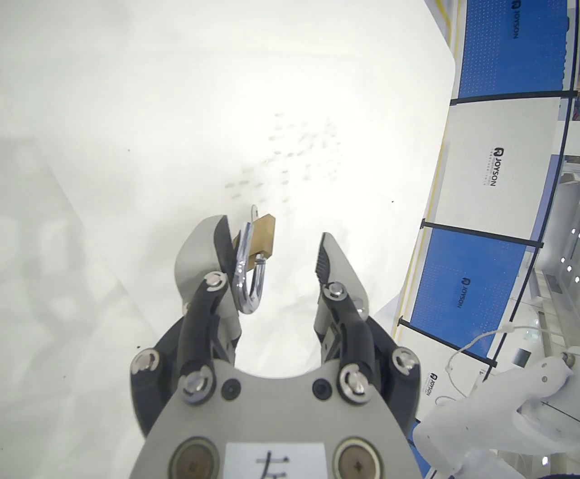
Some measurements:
At what distance from the camera does the point at <78, 404> appear? Roughly is fine.
0.13 m.
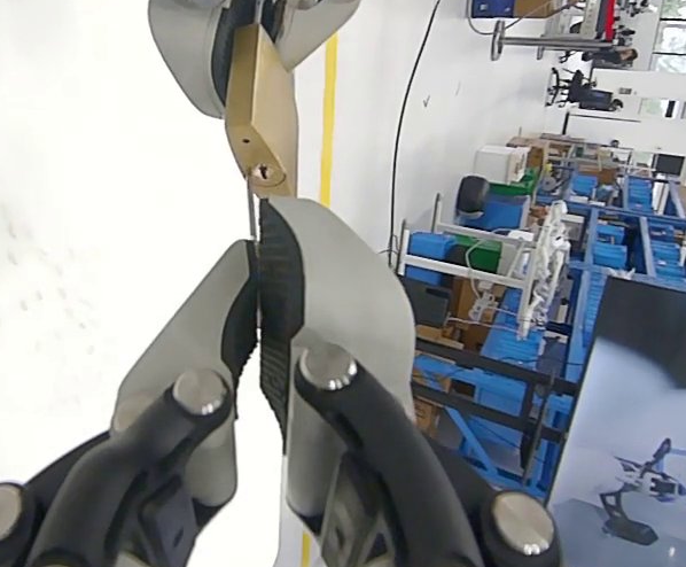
At what distance from the camera does the point at <524, 215> appear? Roughly is fine.
4.48 m.
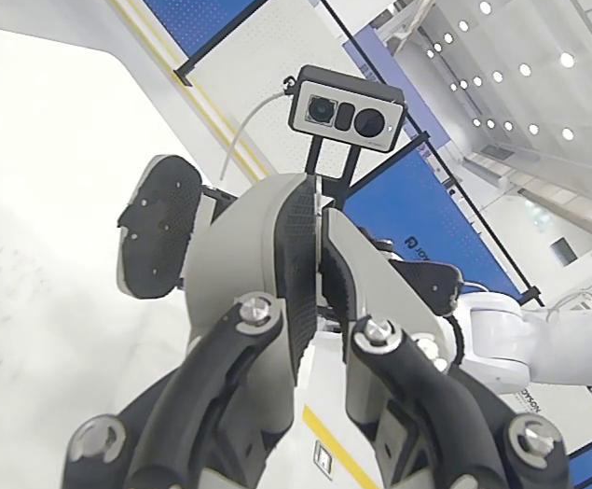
At what distance from the camera does the point at <577, 57> appear? Roughly is fine.
5.62 m.
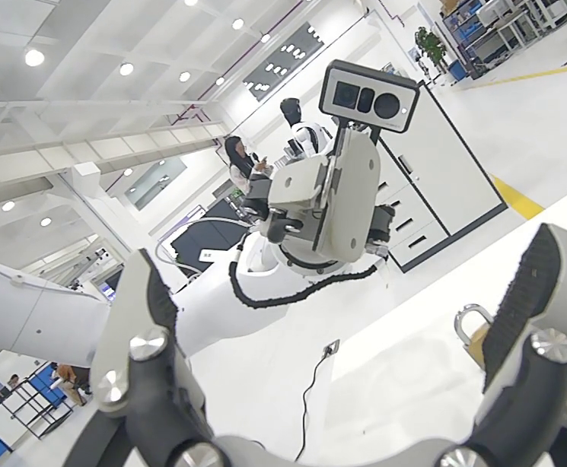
At what distance from the camera does the point at <429, 338> appear? Roughly is fine.
0.45 m.
